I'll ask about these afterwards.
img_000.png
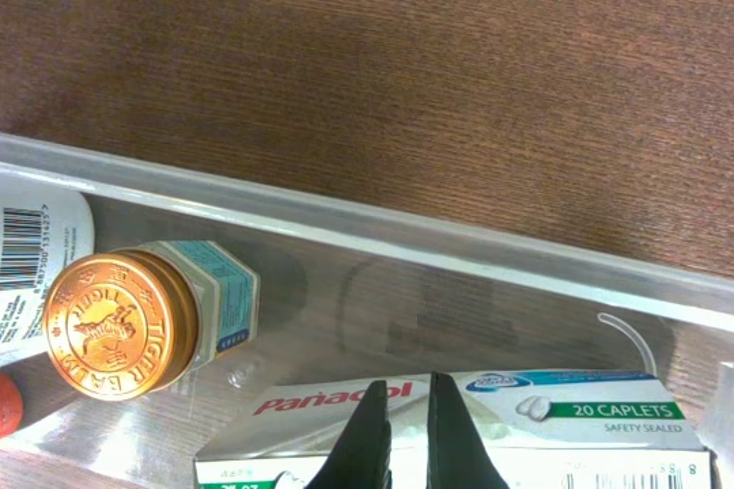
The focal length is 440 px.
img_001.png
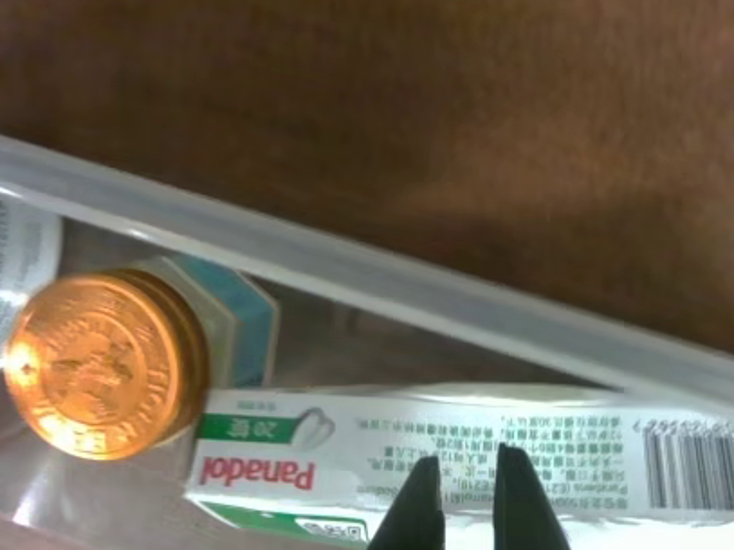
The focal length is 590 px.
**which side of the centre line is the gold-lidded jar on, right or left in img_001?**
left

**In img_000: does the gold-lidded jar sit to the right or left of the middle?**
left

